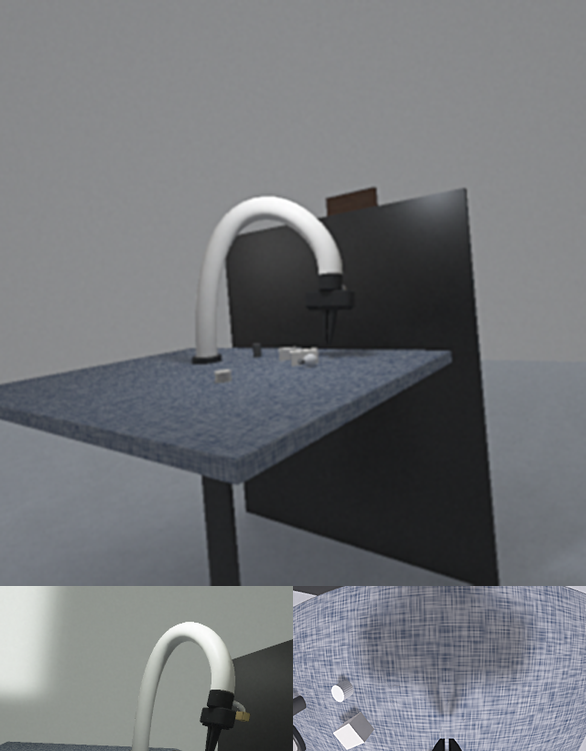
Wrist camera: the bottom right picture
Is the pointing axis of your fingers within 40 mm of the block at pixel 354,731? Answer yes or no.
No.
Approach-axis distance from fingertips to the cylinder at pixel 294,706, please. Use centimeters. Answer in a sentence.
The axial distance from the jaws to the cylinder at pixel 294,706 is 1.7 cm.
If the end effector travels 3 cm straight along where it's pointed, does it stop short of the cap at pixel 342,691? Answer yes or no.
No.
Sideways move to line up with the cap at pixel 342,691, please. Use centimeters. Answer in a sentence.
The lateral shift required before the jaws line up with the cap at pixel 342,691 is 11.9 cm to the left.
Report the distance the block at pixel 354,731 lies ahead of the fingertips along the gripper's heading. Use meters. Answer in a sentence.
Moving straight along its axis, the tool tip reaches the level of the block at pixel 354,731 after 0.014 m.
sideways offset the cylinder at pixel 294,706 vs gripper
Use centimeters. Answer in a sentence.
Taken left-right from the claw, the cylinder at pixel 294,706 is located 24.4 cm to the left.
